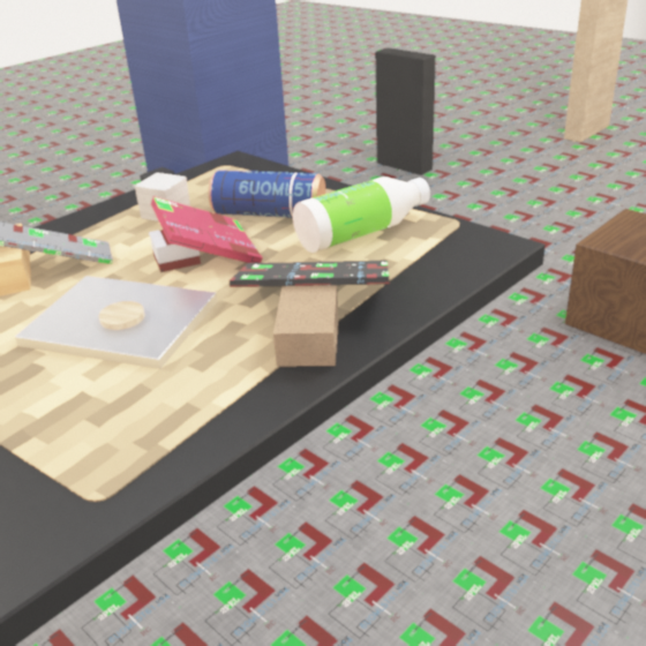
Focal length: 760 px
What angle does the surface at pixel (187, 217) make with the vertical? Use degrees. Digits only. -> 62
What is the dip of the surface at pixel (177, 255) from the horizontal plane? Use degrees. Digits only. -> 90
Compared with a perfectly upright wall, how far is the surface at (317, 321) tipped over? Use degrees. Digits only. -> 90
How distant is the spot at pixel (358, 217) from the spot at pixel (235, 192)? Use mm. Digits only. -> 163
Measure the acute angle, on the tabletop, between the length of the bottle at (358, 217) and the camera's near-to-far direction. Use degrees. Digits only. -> 59
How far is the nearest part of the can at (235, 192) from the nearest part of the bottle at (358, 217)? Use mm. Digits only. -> 21
